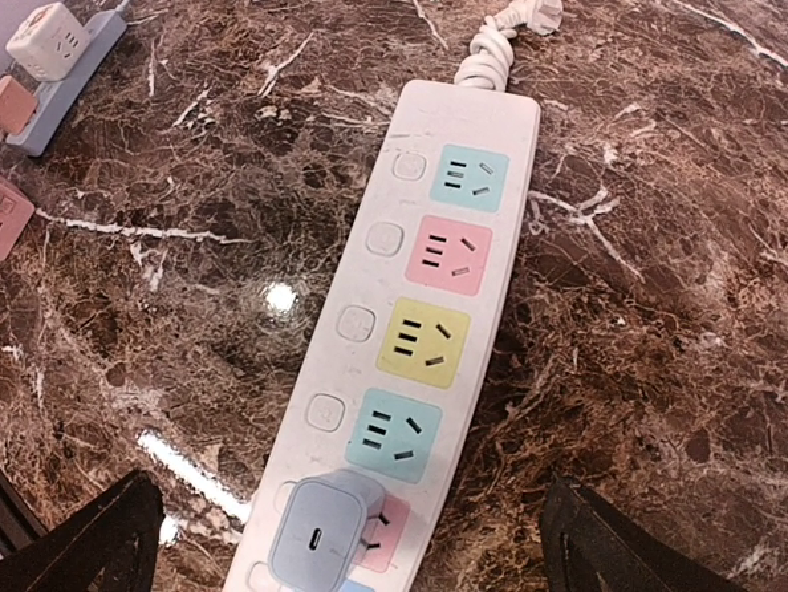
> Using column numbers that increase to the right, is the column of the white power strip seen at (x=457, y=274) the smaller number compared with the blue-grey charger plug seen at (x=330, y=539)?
no
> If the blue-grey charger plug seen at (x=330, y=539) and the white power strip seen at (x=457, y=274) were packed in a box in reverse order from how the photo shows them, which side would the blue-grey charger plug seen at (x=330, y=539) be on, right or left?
right
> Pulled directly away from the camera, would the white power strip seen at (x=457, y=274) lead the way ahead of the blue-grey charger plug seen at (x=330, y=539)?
yes
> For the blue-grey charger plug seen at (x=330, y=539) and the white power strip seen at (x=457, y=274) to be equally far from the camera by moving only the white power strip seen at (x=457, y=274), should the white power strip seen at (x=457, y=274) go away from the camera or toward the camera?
toward the camera
